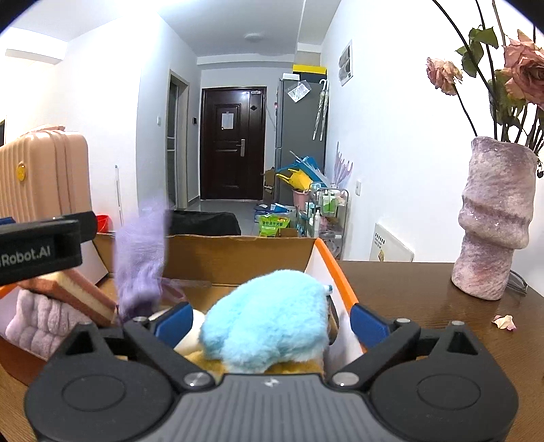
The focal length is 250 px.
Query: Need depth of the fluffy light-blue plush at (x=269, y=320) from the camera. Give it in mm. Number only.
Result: 125
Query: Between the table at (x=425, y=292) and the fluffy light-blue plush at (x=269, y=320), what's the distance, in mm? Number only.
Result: 295
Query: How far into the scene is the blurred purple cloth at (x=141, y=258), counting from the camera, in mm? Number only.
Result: 242
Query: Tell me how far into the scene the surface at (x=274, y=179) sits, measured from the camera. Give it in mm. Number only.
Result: 2806
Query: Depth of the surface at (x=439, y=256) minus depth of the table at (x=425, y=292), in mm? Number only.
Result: 399
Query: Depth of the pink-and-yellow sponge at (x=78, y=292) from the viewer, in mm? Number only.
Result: 171
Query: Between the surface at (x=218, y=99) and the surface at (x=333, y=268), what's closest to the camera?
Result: surface at (x=333, y=268)
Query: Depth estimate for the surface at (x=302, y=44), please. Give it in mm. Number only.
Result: 2674
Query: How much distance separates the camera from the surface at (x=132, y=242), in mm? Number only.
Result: 250
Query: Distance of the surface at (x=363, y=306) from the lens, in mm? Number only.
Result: 125
